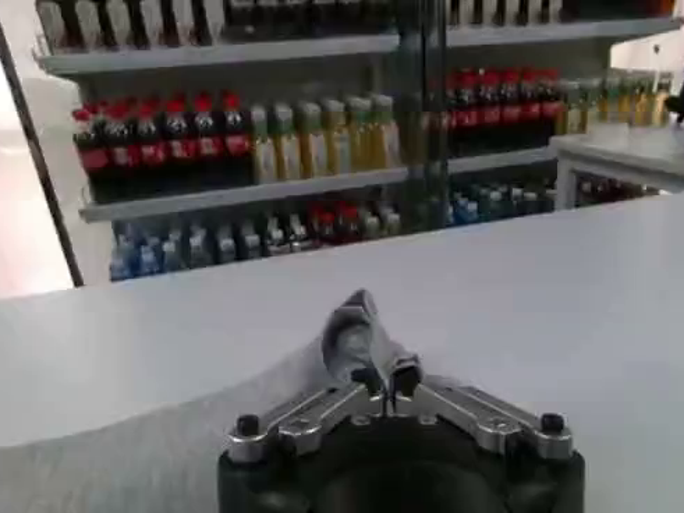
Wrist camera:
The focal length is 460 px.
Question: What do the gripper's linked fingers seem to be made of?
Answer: Silvery metal

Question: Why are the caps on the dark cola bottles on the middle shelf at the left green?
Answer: They aren't green; the caps on those dark bottles are red.

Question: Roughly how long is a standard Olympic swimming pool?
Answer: 50 metres

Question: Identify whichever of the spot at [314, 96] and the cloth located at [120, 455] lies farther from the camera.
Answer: That would be the spot at [314, 96].

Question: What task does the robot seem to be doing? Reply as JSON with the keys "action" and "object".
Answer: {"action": "gripping and moving", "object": "grey cloth"}

